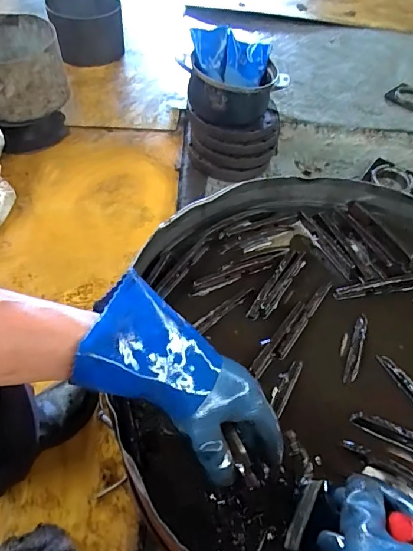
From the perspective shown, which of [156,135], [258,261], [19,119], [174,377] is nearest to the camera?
[174,377]

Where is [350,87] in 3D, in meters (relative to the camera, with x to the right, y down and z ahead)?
(0.547, -0.716, 1.650)

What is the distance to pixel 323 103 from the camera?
62.12 inches

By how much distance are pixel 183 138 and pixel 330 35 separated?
98.8 centimetres

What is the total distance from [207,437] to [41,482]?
56.1 centimetres

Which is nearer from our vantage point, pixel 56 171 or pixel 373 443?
pixel 373 443

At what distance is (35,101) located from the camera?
1.252 metres

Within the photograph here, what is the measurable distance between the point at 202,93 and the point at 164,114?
41.5cm

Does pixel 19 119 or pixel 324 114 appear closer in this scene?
pixel 19 119

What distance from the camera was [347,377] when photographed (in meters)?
0.542

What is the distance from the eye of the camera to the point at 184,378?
38.2 cm

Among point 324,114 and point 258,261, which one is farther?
point 324,114

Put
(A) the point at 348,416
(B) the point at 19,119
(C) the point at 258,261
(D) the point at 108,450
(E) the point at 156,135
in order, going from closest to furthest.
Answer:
(A) the point at 348,416
(C) the point at 258,261
(D) the point at 108,450
(B) the point at 19,119
(E) the point at 156,135

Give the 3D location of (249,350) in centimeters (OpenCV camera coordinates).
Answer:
(5.5, 9.6, 55.3)

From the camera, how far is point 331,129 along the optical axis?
1387 mm

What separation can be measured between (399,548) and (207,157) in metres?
1.122

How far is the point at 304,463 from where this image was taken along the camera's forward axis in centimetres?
47.7

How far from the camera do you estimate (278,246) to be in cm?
67.2

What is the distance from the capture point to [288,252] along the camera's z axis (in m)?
0.656

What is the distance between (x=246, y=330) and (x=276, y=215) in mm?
218

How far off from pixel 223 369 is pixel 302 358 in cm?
19.6

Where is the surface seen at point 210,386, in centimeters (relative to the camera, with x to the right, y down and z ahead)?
(0.4, 10.0, 39.2)

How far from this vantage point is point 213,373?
393mm
